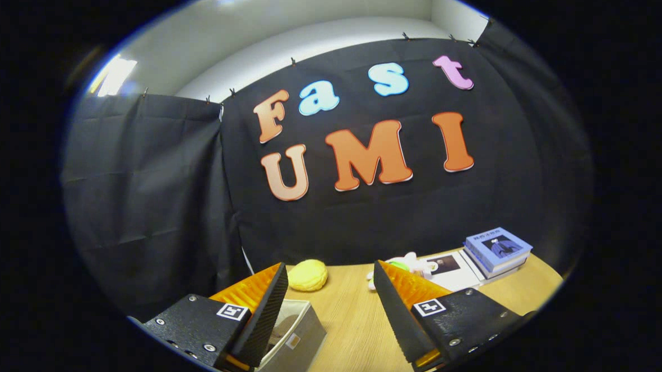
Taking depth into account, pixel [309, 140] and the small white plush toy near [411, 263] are 75.7 cm apart.
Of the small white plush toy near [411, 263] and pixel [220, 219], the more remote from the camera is pixel [220, 219].
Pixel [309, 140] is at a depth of 88.8 cm.
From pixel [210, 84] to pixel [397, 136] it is 202.5 cm.
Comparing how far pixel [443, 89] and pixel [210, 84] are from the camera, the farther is pixel [210, 84].
